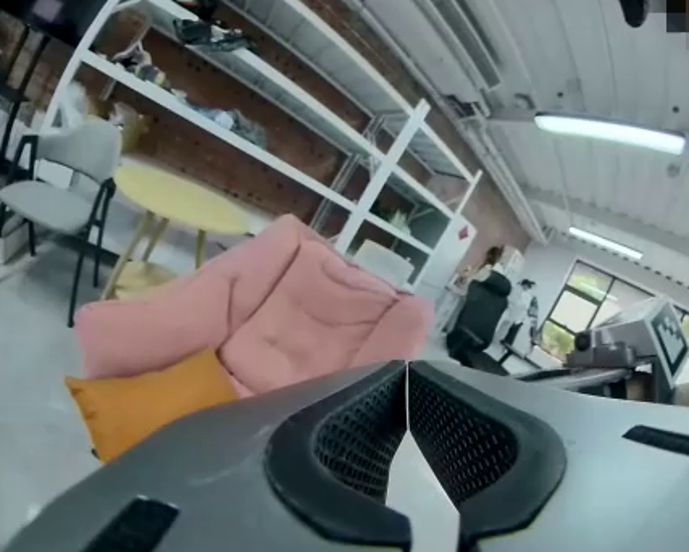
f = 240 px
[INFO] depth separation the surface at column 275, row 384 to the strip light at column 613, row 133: 17.8 centimeters.
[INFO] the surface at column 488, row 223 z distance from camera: 360.6 centimeters.
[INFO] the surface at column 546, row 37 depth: 87.9 centimeters.
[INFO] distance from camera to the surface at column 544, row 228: 410.3 centimeters.
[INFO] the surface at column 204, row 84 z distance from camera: 144.5 centimeters.
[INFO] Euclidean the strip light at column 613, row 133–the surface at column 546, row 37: 90.4 centimeters.
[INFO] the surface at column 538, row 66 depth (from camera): 116.7 centimeters.
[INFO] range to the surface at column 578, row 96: 111.4 centimeters.
